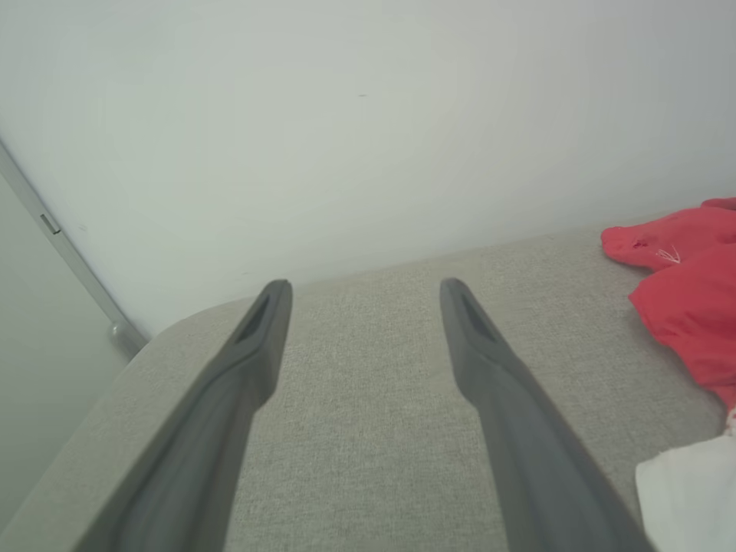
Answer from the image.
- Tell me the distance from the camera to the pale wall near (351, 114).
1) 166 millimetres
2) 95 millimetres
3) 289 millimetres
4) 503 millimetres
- 4)
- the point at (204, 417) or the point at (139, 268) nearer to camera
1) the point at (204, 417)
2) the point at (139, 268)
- 1)
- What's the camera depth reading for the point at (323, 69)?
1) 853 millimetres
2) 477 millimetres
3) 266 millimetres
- 2)
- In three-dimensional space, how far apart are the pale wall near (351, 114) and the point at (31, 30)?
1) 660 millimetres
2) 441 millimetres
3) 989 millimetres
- 2)
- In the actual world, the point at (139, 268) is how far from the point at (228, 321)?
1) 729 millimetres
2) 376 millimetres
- 2)
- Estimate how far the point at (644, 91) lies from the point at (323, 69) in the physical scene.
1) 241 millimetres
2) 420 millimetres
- 2)
